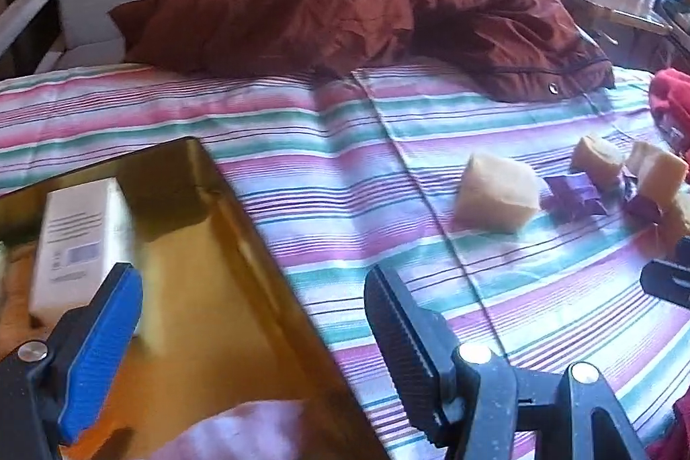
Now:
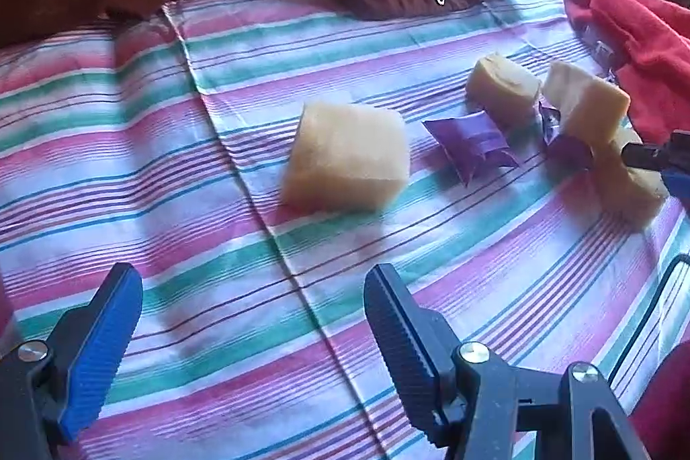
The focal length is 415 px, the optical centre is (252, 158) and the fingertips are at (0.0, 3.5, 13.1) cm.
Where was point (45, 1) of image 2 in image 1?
[272, 48]
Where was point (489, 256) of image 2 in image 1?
[584, 273]
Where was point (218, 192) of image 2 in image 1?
[411, 206]
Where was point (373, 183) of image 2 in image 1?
[516, 209]
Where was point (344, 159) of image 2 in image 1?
[499, 192]
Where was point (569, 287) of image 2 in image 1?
[639, 304]
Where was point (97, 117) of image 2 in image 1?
[313, 145]
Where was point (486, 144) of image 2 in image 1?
[585, 194]
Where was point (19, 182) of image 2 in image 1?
[254, 181]
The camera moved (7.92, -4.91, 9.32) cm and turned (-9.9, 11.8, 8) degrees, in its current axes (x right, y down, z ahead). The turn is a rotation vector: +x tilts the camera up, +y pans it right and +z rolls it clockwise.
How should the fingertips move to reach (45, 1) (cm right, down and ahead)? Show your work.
In image 1: (272, 48)
Lens distortion: too large to triangulate
Depth ≈ 27.0 cm
Right of the camera ≈ -15.7 cm
Down from the camera ≈ -12.0 cm
Offset = (right, down, depth) − fingertips = (-15.7, -12.0, 27.0) − (0.0, 3.5, 13.1) = (-15.7, -15.5, 13.9) cm
Between the fingers? no
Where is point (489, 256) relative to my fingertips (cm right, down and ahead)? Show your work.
In image 1: (584, 273)
Lens distortion: too large to triangulate
Depth ≈ 21.8 cm
Right of the camera ≈ 14.4 cm
Down from the camera ≈ 6.0 cm
Offset = (right, down, depth) − fingertips = (14.4, 6.0, 21.8) − (0.0, 3.5, 13.1) = (14.4, 2.5, 8.7) cm
Between the fingers? no
